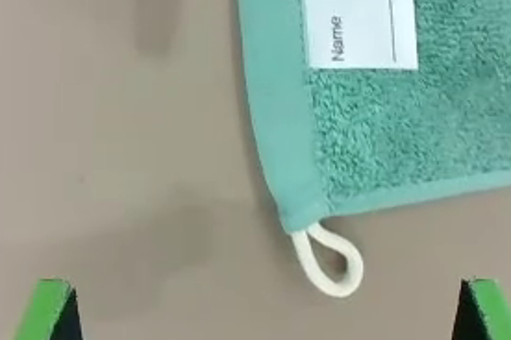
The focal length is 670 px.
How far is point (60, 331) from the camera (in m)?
0.118
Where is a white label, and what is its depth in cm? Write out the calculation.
Position in the image: (360, 12)
Opposite edges: (305, 16), (414, 11)
Apparent span = sqrt((414 - 305)^2 + (16 - 11)^2) = 109 px
Real span: about 3.1 cm
Distance = focal length * real span / apparent span = 670 * 3.1 / 109 = 19.1 cm
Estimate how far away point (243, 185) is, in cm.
20.9
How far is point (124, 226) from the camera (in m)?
0.210
